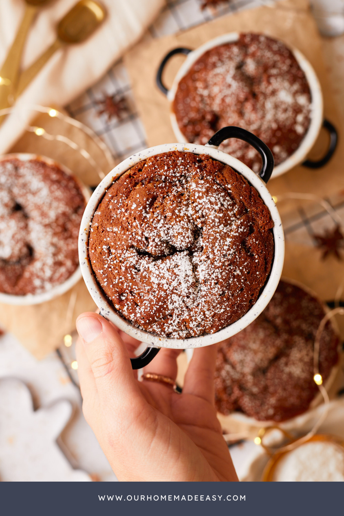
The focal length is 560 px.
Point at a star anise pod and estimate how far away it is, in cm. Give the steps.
Location: (113, 106)
Edge pixels: (96, 102), (128, 108)
Apparent size = sqrt((128 - 96)^2 + (108 - 102)^2) = 33 px
Physical size: about 2.7 cm
Distance = focal length * physical size / apparent size = 560 * 2.7 / 33 = 45.8 cm
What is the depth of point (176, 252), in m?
0.28
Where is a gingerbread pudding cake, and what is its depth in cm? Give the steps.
Location: (181, 245)
Edge pixels: (160, 154), (200, 335)
Apparent size = sqrt((200 - 160)^2 + (335 - 154)^2) = 185 px
Physical size: about 9.2 cm
Distance = focal length * physical size / apparent size = 560 * 9.2 / 185 = 27.8 cm
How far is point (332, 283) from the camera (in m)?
0.46
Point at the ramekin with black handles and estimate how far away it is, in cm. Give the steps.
Location: (240, 170)
Edge pixels: (132, 366), (252, 134)
Apparent size = sqrt((252 - 132)^2 + (366 - 134)^2) = 261 px
Physical size: about 13.1 cm
Distance = focal length * physical size / apparent size = 560 * 13.1 / 261 = 28.1 cm
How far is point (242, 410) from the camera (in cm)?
43.7
